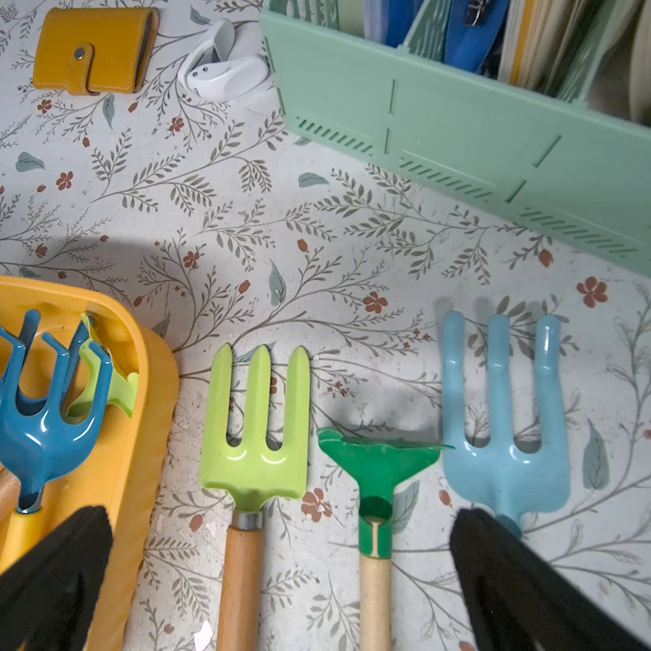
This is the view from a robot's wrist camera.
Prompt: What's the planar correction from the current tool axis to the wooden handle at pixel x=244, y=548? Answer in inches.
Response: To line the gripper up with the wooden handle at pixel x=244, y=548 in its own frame, it should move 1.0 in to the left and 4.7 in down.

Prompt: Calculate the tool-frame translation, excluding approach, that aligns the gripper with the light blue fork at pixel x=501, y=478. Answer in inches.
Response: Go 4.9 in to the right and 3.3 in down.

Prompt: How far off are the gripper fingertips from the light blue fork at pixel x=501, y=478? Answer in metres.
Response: 0.173 m, roughly.

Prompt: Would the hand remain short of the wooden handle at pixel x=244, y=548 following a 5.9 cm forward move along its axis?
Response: Yes.

